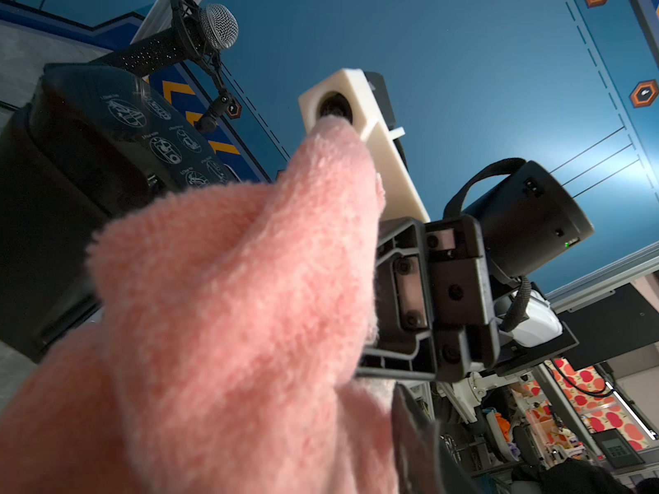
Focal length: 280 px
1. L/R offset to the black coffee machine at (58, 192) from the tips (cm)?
Approximately 19.6 cm left.
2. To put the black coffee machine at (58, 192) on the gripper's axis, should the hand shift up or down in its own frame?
Go up.
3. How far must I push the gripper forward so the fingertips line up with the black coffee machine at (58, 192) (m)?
0.127 m from the fingertips.
